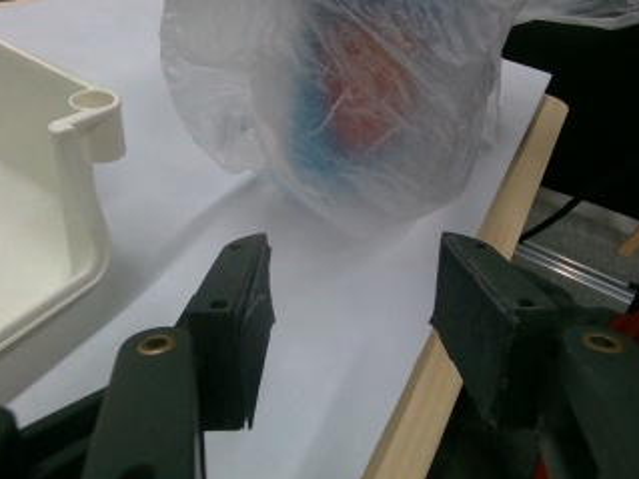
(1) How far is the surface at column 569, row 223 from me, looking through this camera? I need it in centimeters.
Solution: 148.8 cm.
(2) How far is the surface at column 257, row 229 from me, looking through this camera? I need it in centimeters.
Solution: 25.6 cm.
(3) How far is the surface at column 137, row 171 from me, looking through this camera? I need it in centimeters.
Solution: 27.5 cm.
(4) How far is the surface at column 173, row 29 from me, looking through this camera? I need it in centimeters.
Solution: 18.2 cm.
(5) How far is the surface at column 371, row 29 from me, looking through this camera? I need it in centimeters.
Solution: 13.6 cm.
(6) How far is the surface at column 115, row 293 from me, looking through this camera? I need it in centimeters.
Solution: 20.6 cm.
